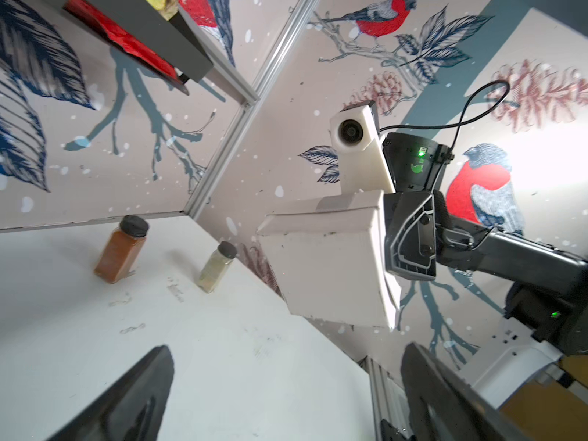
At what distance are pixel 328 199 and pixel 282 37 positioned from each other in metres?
0.77

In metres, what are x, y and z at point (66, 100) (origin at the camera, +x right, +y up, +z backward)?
(-0.364, 0.179, -0.380)

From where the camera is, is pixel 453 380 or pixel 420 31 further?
pixel 420 31

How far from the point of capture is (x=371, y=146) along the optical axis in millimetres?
216

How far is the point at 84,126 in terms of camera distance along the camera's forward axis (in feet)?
1.39

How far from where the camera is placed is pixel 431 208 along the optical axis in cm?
19.0

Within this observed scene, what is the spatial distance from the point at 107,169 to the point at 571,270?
2.609 feet

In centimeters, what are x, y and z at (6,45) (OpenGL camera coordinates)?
(-35.9, 20.4, -29.2)

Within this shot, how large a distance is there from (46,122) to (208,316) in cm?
40.9

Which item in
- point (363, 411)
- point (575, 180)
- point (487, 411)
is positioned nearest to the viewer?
point (487, 411)

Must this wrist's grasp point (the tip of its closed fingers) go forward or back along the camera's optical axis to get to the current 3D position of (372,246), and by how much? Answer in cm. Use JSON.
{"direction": "forward", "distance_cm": 2.8}

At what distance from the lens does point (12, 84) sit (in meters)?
0.32

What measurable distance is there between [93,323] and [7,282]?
11.6 centimetres

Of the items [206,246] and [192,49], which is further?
[206,246]

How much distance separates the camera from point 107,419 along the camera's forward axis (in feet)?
0.20

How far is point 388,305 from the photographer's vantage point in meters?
0.14

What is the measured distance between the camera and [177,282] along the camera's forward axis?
1.716 feet

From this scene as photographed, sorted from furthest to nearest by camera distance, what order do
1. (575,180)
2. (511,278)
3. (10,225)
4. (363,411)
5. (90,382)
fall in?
(575,180), (363,411), (10,225), (511,278), (90,382)

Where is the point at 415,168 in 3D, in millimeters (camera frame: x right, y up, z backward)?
(133, 54, -276)

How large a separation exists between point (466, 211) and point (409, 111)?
0.983ft

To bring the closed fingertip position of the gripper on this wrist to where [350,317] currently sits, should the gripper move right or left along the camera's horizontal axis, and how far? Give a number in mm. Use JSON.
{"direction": "right", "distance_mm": 38}

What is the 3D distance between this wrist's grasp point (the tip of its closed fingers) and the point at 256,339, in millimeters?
481

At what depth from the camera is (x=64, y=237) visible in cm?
42.9

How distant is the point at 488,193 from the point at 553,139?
0.18m

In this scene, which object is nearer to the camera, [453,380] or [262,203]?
[453,380]

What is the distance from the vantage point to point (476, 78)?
0.65m

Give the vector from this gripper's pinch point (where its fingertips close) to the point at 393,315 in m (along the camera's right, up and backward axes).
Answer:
(0.062, -0.005, -0.055)
